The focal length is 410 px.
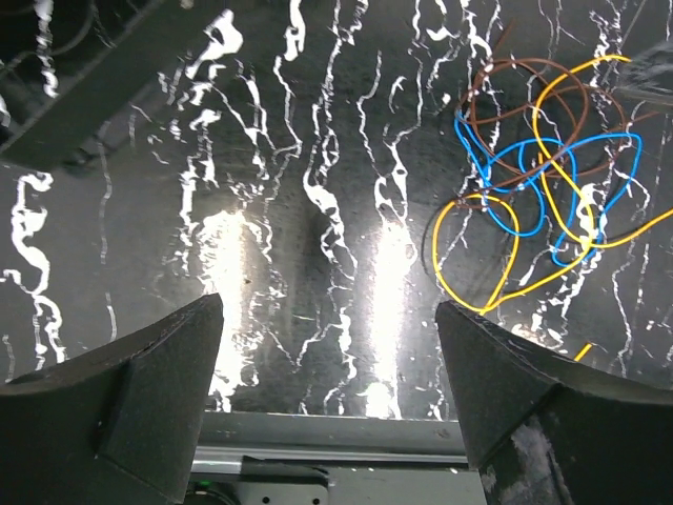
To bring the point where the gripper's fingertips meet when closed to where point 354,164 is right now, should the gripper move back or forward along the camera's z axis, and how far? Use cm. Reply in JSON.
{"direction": "forward", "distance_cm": 16.3}

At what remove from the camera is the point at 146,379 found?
0.09 m

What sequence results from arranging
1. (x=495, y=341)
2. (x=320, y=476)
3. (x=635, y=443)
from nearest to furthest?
(x=635, y=443) → (x=495, y=341) → (x=320, y=476)

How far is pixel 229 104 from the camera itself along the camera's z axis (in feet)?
0.99

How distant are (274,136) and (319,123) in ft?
0.11

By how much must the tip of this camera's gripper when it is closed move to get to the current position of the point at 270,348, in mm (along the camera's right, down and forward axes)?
(-51, 53, 173)

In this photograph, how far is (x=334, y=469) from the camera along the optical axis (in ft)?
1.10

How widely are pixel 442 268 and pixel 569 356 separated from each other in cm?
13.3

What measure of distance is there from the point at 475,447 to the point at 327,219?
0.22m

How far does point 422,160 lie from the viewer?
0.32m

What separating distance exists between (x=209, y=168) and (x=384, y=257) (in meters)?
0.15

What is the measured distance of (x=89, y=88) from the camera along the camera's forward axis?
0.24m

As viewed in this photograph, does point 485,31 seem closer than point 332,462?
Yes

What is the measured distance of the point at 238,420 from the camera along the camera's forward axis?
0.33 metres

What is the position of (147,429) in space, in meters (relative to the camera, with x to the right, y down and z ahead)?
(-0.041, 0.037, 0.088)

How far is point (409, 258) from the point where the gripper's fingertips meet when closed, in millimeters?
183

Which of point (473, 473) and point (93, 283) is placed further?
point (473, 473)

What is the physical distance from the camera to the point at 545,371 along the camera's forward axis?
0.08m

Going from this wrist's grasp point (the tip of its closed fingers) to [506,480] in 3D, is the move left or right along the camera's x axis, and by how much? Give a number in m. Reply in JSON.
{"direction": "right", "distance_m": 0.041}

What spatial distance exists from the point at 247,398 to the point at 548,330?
0.821 ft

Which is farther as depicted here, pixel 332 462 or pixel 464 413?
pixel 332 462

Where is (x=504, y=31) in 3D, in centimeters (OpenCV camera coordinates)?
(12.7, -17.2, 30.9)

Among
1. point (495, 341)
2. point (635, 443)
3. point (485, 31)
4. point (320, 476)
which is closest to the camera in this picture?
point (635, 443)

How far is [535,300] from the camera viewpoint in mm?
331

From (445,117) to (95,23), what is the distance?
0.27m

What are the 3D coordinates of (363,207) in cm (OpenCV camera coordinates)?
(1.9, -3.7, 31.6)

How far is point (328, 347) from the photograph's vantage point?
32.5cm
